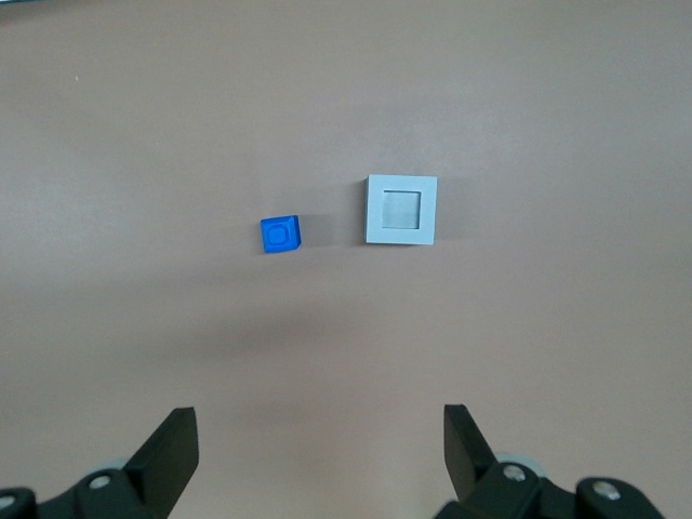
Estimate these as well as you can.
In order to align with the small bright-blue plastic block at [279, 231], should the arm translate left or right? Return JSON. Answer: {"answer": "left"}
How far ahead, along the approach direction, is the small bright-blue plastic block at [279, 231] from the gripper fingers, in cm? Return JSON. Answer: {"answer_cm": 40.4}
